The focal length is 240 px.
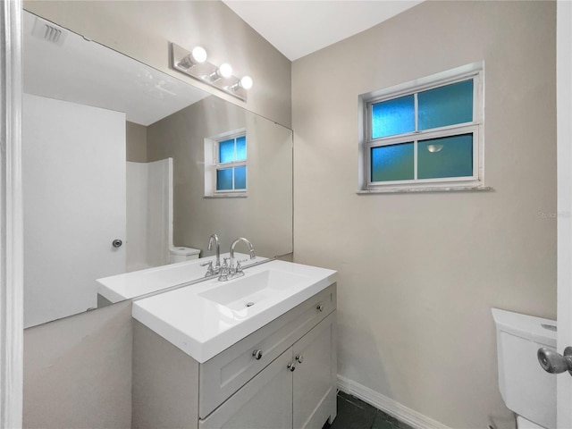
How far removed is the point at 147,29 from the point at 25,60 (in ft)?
1.62

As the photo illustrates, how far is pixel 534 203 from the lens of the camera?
3.58 feet

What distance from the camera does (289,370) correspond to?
1045 millimetres

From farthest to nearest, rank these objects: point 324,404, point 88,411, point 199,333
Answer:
point 324,404, point 88,411, point 199,333

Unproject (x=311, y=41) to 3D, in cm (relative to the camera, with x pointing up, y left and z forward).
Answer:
(120, -18, 165)

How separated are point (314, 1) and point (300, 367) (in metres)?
1.95

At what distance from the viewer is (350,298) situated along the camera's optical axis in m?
1.65

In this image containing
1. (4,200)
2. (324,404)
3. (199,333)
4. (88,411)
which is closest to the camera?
(4,200)

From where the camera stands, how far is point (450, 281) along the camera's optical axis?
1311 mm

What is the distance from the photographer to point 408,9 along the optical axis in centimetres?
138

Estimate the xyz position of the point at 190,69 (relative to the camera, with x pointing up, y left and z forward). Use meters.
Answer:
(0.74, 0.49, 1.21)

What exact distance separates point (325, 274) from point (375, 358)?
28.4 inches

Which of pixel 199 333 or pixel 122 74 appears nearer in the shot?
pixel 199 333

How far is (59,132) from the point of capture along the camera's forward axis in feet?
2.65

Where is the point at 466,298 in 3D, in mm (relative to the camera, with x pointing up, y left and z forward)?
(-446, -965, 1267)

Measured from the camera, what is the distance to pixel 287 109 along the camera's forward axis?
6.10ft

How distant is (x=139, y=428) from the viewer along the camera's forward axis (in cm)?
94

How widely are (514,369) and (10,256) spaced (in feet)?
5.47

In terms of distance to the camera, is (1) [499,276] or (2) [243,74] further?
(2) [243,74]

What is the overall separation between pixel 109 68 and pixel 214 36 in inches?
25.5

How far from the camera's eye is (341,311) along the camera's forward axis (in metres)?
1.69

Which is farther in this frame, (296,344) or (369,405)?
(369,405)

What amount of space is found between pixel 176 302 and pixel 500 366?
1.46 m
